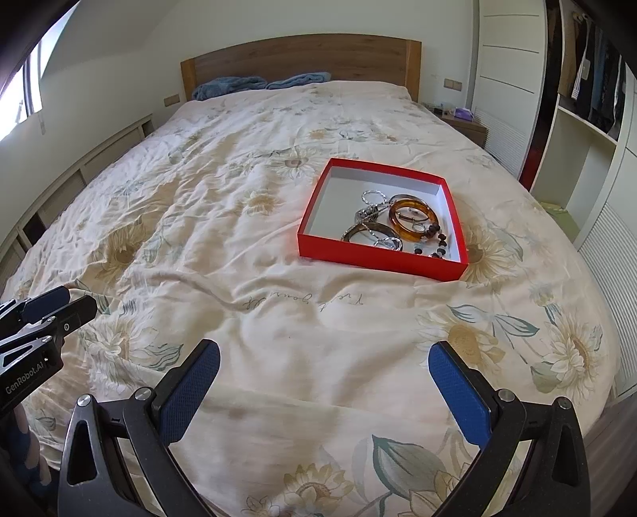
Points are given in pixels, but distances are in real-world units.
Point x=123, y=261 and point x=248, y=124 are 66.0 cm apart.
The range from the camera to point x=341, y=193 is 38.9 cm.
Seen from the camera, point x=123, y=261 lies at a depth of 31.2 cm.
The image puts point x=418, y=158 at a depth of 46.7 cm.
Looking through the camera, point x=377, y=293 is about 25.6 cm away.
The 3D distance between point x=341, y=193 and point x=377, y=293 comes to 20.4 cm.
Of point x=118, y=240 and point x=376, y=125, the one sitting further away is point x=376, y=125.
